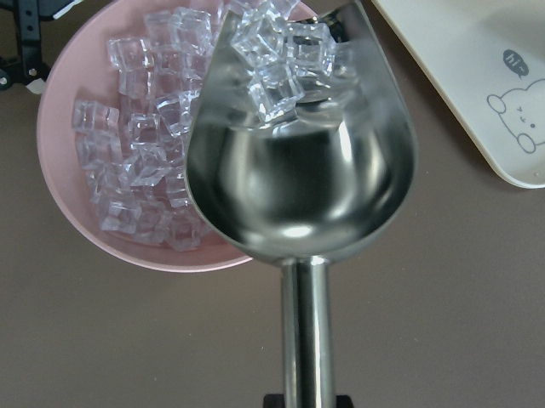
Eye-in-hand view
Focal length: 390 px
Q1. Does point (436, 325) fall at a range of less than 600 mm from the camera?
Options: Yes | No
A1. Yes

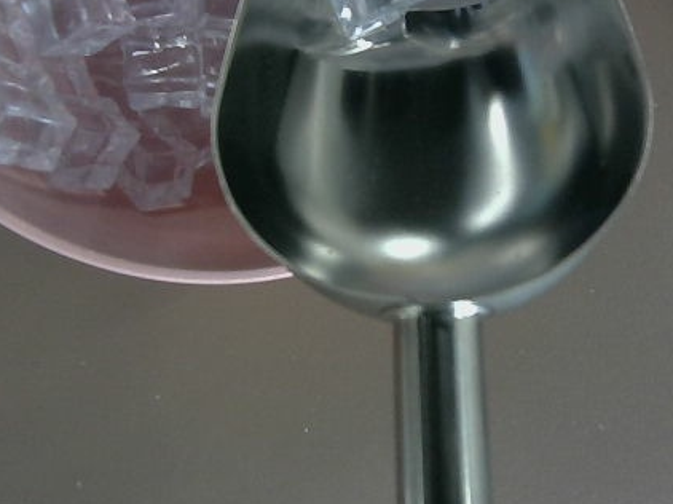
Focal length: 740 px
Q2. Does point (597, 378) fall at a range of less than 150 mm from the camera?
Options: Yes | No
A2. No

